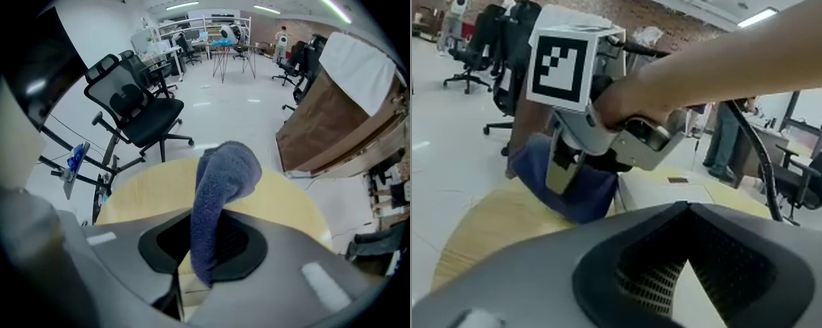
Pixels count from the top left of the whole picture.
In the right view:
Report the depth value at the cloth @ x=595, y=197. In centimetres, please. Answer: About 24.9cm.
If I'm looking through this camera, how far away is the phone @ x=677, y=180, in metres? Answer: 0.303m from the camera.
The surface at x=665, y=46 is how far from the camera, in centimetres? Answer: 352.3cm or so.
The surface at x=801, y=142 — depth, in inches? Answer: I'd say 85.8in.
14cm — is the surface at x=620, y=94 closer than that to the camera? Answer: No.
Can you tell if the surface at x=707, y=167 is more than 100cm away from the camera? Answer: Yes.
